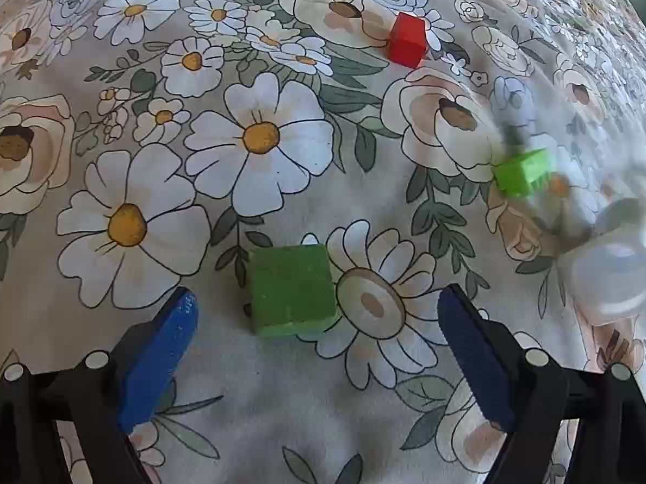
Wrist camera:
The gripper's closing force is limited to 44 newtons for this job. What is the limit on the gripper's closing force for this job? The closing force is limited to 44 newtons.
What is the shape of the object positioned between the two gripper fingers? A cube-like block.
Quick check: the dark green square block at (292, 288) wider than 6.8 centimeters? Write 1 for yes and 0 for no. 0
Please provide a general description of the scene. A gripper with two dark fingers with blue inner surfaces is positioned above a surface covered in floral-patterned fabric. A green block lies between the fingers, while a red block and a bright green block lie farther away. A blurred, whitish object is partly visible at the right side.
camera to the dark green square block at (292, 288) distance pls Around 11.3 centimeters
